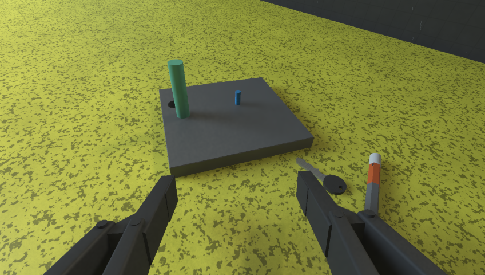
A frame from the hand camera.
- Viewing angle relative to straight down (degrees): 49 deg
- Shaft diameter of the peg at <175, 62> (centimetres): 1.3 centimetres
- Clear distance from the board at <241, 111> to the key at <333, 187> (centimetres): 1.0 centimetres
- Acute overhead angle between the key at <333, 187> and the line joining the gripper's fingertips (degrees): 41 deg
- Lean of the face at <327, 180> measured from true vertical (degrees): 89 deg
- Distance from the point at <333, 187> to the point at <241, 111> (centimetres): 11.7 centimetres
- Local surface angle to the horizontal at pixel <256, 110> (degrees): 0 deg
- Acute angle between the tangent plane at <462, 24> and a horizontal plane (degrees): 90 deg
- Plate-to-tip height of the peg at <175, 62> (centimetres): 5.6 centimetres
